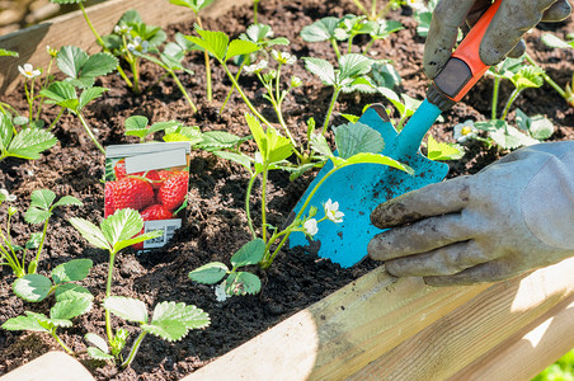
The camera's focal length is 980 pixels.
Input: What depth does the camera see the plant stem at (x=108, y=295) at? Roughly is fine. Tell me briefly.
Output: Somewhere near 69 centimetres.
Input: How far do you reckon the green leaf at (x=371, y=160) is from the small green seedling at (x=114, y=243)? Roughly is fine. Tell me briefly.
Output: Looks like 18 centimetres.
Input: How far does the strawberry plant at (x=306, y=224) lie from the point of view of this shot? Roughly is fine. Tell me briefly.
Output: 70 centimetres, roughly.
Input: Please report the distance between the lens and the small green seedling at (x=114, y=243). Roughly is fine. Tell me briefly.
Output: Maybe 67 centimetres.
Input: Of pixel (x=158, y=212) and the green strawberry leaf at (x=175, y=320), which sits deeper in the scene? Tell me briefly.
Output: Farther: pixel (x=158, y=212)
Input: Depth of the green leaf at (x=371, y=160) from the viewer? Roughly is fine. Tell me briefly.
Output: About 66 centimetres from the camera.
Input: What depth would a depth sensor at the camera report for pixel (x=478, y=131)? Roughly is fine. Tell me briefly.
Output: 94 centimetres from the camera.
